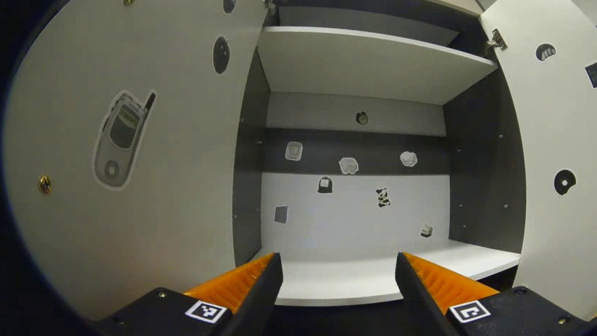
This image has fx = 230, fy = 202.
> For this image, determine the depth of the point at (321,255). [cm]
Close to 47.9 cm.
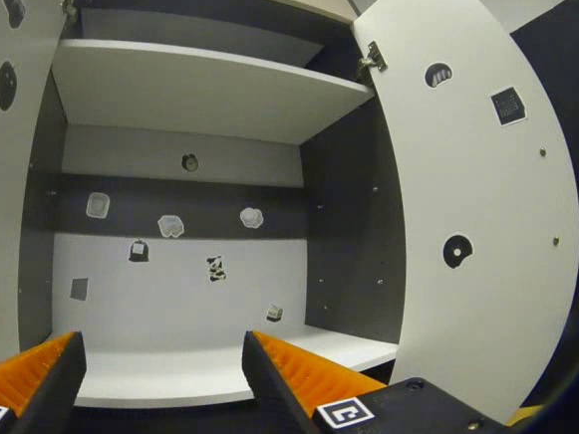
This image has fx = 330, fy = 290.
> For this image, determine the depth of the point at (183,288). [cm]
Close to 51.5 cm.
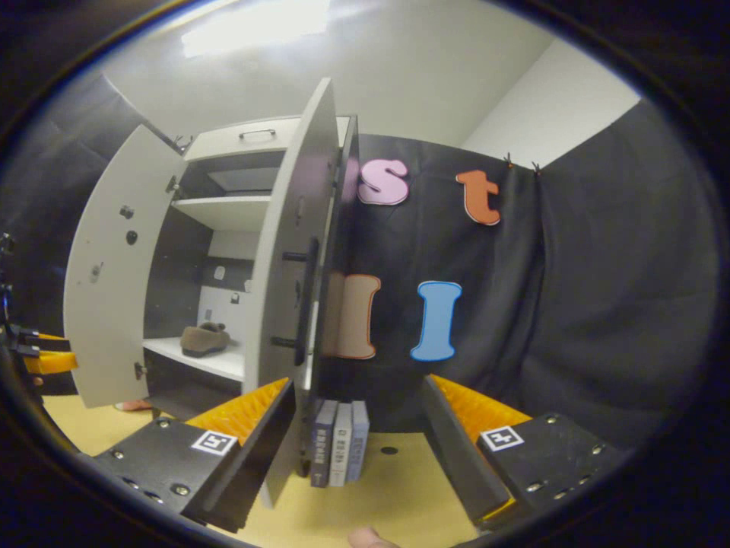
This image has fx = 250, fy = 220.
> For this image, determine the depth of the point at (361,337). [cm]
Close to 77.0 cm.
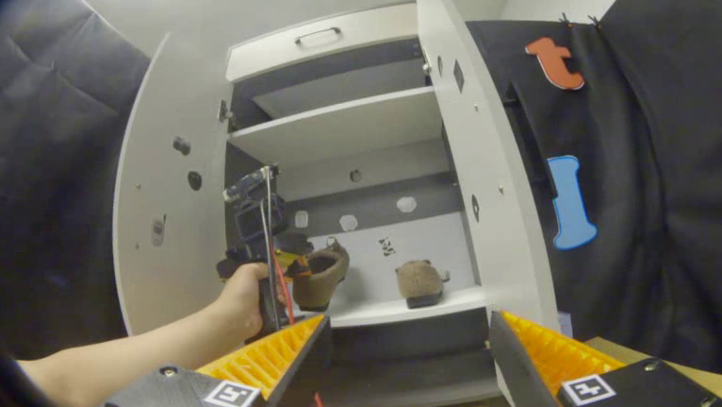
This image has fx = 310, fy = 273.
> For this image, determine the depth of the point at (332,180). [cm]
Close to 86.1 cm.
